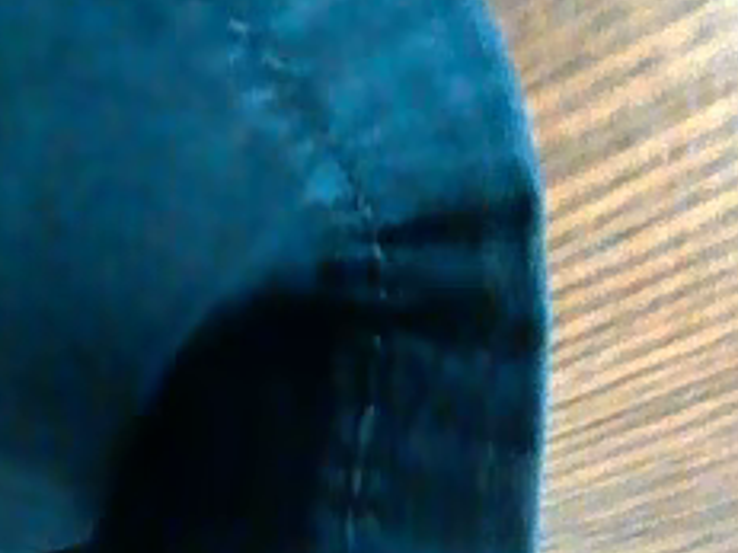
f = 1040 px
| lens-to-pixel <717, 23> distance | 7.1 centimetres |
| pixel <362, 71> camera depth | 7.2 centimetres |
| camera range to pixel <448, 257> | 8.3 centimetres |
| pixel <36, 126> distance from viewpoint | 7.3 centimetres |
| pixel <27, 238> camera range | 7.8 centimetres |
